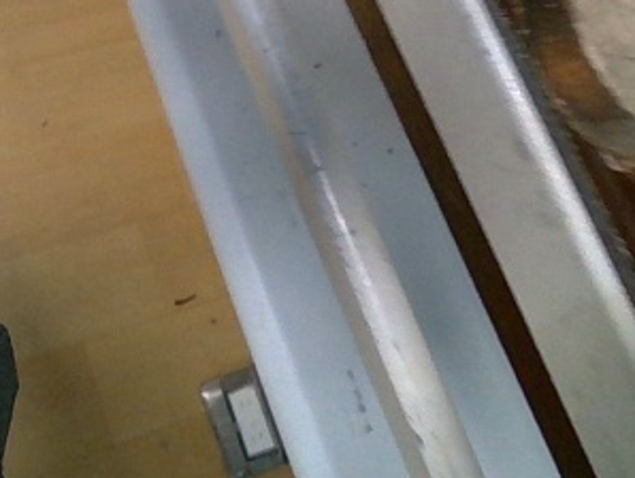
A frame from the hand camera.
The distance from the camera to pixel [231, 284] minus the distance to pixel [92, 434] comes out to -27 in.
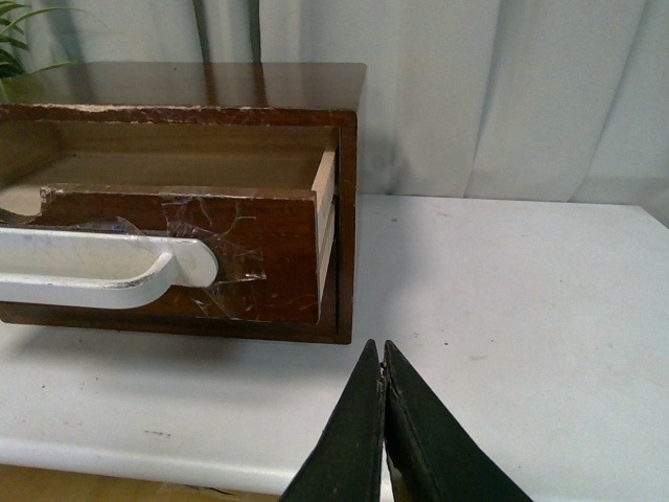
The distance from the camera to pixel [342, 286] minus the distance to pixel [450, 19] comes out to -6 in.
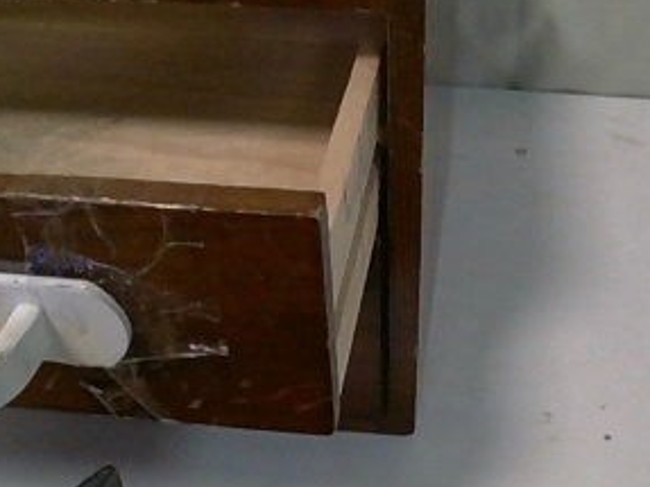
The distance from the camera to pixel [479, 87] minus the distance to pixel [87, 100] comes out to 11 in.
